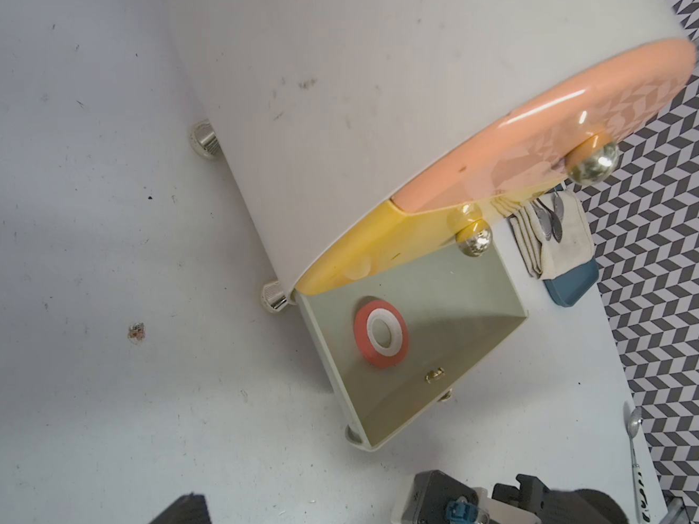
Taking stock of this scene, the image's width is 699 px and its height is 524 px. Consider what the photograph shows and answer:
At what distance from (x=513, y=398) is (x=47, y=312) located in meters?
0.467

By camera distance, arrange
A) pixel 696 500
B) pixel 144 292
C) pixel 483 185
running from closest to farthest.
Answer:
1. pixel 483 185
2. pixel 144 292
3. pixel 696 500

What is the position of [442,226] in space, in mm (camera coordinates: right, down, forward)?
(48, -16, 186)

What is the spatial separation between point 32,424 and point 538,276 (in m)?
0.604

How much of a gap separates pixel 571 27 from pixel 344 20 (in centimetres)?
7.4

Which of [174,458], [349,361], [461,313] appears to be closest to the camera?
[174,458]

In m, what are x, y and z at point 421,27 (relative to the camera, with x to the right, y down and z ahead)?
(0.024, -0.071, 0.123)

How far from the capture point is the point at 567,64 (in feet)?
0.372

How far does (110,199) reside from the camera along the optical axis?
239mm

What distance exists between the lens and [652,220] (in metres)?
0.703

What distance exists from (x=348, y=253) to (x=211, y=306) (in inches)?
5.60

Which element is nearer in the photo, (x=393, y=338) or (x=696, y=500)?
(x=393, y=338)

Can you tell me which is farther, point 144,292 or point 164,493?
point 144,292

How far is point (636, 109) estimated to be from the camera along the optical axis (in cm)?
14.6

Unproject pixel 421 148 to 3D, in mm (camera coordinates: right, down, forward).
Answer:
(25, -35, 123)

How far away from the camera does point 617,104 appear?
13.0cm

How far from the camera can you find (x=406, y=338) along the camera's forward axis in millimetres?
306

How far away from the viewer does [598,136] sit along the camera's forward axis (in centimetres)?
15.1

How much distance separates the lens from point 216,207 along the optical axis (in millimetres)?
283

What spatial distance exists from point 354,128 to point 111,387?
0.639 feet

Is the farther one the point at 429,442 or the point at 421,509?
the point at 429,442

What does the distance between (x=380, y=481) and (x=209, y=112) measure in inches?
11.25

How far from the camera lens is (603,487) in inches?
19.42
